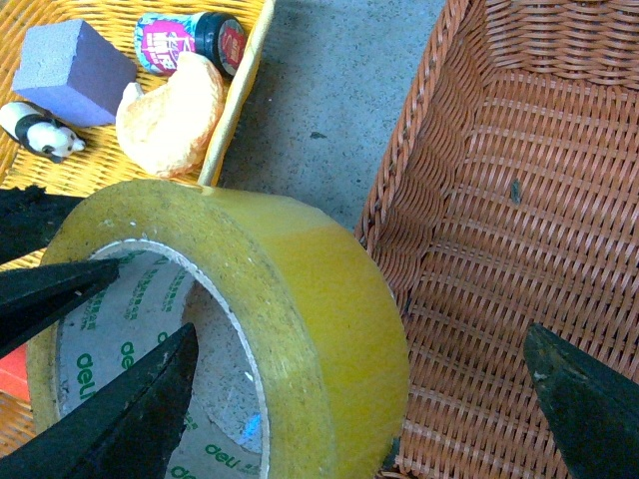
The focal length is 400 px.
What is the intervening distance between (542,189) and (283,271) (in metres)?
0.225

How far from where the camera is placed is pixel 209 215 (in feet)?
0.290

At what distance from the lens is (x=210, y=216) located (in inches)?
3.47

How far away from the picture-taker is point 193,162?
0.294m

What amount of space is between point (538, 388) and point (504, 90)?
239 mm

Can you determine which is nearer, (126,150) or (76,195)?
(126,150)

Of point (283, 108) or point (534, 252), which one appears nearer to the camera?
point (534, 252)

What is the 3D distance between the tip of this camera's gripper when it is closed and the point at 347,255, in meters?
0.021

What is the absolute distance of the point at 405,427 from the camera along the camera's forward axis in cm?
23.5

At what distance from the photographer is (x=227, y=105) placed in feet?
0.880

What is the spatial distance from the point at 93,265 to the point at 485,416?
0.712 ft

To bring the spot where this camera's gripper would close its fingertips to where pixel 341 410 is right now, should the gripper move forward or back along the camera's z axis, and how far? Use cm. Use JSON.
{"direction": "back", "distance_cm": 1.7}

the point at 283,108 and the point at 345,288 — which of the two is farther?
the point at 283,108

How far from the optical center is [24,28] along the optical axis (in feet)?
1.225

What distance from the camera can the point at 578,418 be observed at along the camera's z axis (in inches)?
3.21

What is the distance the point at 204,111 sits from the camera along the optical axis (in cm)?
27.9

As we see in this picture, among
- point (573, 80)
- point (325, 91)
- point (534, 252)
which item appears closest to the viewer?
point (534, 252)

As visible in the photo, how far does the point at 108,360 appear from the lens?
0.437 ft

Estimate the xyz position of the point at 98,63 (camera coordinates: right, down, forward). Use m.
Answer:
(-0.183, -0.150, 0.325)

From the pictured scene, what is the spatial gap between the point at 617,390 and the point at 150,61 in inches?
13.99

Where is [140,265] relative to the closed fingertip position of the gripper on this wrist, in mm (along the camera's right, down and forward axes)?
(-64, -16, 24)

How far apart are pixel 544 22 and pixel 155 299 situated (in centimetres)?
27.6

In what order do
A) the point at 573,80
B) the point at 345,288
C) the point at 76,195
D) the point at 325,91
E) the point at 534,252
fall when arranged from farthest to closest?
the point at 76,195 > the point at 325,91 > the point at 573,80 > the point at 534,252 > the point at 345,288

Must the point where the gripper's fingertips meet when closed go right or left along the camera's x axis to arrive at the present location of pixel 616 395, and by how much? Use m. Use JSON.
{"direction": "right", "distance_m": 0.047}

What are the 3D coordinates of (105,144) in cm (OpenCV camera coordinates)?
(-19.7, -9.2, 36.2)

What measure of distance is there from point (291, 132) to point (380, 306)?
0.243 meters

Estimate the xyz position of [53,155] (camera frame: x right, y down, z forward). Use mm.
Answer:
(-229, -77, 339)
